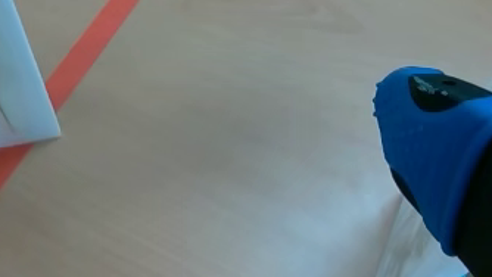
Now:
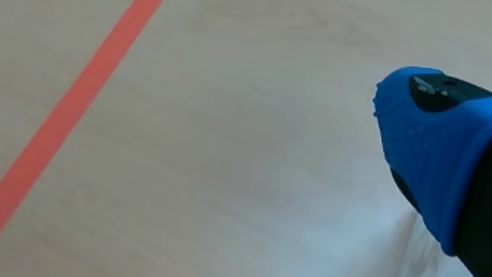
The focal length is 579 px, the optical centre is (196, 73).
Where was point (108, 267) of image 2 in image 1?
[91, 249]
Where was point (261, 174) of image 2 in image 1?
[247, 159]
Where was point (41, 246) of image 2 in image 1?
[25, 228]
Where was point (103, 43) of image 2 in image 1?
[91, 25]
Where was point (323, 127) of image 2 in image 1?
[310, 113]
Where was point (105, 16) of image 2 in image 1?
out of view
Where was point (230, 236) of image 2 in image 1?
[215, 220]
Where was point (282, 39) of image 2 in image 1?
[271, 24]
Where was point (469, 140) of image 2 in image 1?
on the gripper
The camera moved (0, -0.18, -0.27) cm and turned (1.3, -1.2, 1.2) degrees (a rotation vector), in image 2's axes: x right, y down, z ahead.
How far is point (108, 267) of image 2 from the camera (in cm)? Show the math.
Same point in image 1: (91, 249)
Lens distortion: small
With the camera's turn undone = (91, 249) rotated by (-1.3, 1.2, -1.2) degrees = (107, 265)
Disparity in y = 265 - 267 = -2 px, too small to triangulate
Estimated depth ~ 32.1 cm
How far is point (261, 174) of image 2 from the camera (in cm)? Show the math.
Same point in image 1: (247, 159)
Lens distortion: small
With the camera's turn undone = (247, 159) rotated by (-1.3, 1.2, -1.2) degrees = (261, 171)
Disparity in y = 171 - 174 = -3 px, too small to triangulate
Estimated depth ~ 35.2 cm
